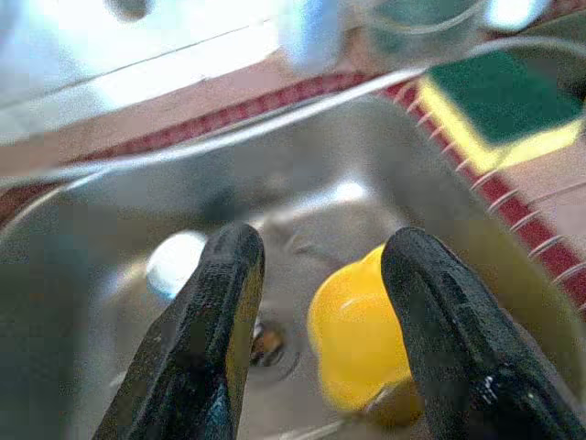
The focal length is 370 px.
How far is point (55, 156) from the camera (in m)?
0.349
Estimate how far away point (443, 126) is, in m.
0.277
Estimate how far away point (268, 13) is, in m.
0.349
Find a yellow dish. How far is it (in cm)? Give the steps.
Position in the image: (352, 324)
Edge pixels: (341, 269), (369, 399)
Size in the image = sqrt((369 - 341)^2 + (399 - 269)^2) = 133 px
Real size ≈ 10.9 cm
Distance from the camera = focal length * real size / size in the image = 370 * 10.9 / 133 = 30.3 cm
